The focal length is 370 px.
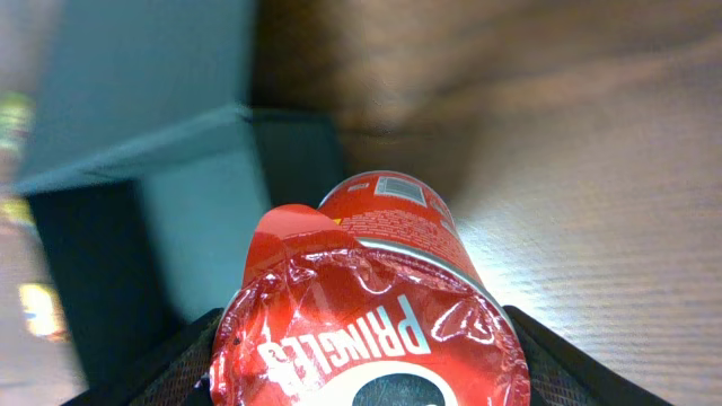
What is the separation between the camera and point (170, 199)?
0.287 m

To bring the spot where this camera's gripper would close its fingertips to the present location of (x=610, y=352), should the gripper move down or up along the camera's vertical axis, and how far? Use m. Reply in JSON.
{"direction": "down", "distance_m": 0.043}

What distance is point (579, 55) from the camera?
0.552 feet

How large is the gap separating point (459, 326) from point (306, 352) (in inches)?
1.19

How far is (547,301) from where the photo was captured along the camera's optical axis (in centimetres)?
19.5

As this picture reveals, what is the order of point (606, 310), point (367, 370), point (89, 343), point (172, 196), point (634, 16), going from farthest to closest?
point (172, 196) > point (89, 343) > point (606, 310) > point (634, 16) > point (367, 370)

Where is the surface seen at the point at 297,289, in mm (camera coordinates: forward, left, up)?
(71, 12, -17)

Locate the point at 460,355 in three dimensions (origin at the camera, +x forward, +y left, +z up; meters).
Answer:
(0.071, -0.020, -0.030)

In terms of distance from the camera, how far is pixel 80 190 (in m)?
0.248

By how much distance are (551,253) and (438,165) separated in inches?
2.93

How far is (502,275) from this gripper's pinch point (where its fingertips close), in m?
0.134

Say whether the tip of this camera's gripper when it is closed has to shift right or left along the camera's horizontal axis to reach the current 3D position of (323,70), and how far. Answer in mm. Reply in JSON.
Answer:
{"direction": "left", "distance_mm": 20}

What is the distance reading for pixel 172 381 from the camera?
6.6 cm

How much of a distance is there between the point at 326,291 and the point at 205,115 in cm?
11.8

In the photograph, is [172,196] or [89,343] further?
[172,196]

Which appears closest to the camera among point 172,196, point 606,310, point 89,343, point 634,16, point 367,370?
point 367,370

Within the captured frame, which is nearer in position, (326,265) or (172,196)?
(326,265)

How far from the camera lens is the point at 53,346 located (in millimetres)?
408

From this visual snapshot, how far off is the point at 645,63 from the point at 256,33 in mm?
209

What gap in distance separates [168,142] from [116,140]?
32 millimetres

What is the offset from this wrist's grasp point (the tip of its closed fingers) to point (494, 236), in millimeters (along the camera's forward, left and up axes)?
(104, -75, 16)

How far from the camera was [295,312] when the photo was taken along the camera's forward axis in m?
0.071

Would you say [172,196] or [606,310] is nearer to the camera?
[606,310]

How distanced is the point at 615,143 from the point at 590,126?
13mm

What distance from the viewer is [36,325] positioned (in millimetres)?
357

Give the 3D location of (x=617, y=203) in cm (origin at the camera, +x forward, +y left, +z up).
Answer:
(17.4, -12.4, -0.1)

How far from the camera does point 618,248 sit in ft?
0.581
